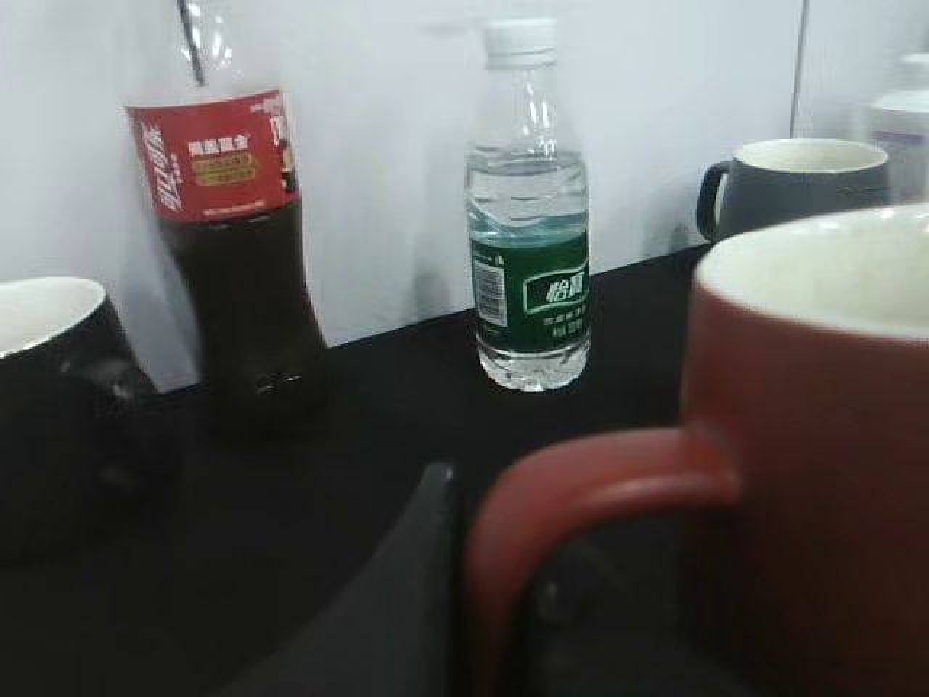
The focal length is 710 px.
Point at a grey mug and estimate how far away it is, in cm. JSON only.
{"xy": [801, 177], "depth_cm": 38.8}
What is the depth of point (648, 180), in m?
0.483
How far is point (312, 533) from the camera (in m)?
0.273
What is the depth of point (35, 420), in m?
0.257
